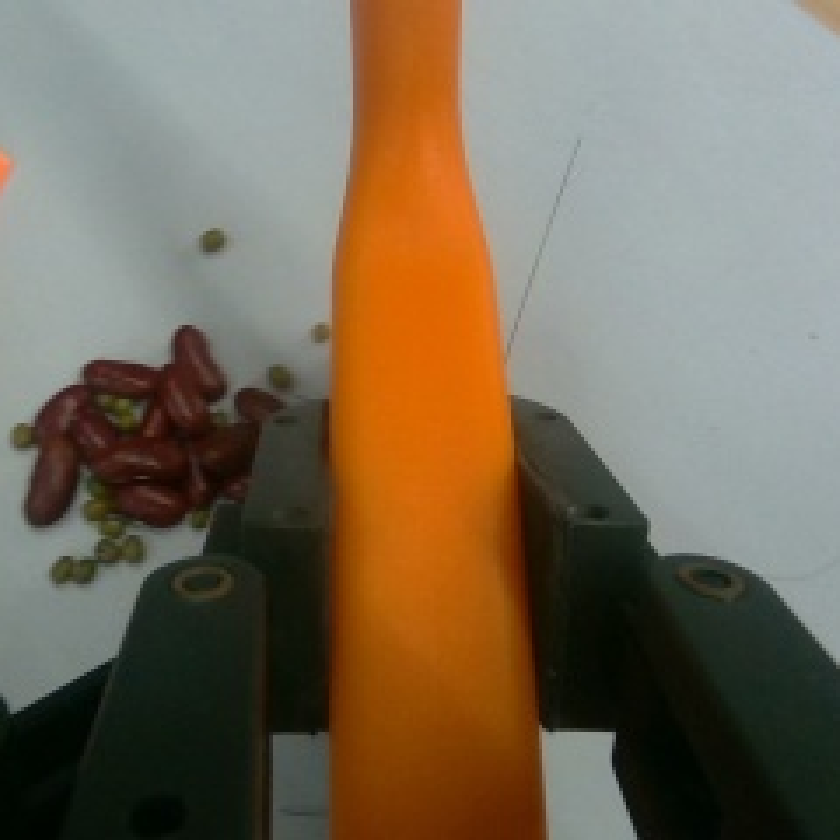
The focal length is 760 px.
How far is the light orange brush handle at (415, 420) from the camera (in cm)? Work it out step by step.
True span ≈ 2.1 cm
Endpoints: (330, 420), (509, 420)
Span in pixels = 509 − 330 = 179 px
Distance = focal length × true span ÷ span in pixels = 760 × 2.1 ÷ 179 = 8.9 cm
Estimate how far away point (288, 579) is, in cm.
7.7
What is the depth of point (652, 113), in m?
0.21
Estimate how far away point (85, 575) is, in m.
0.14
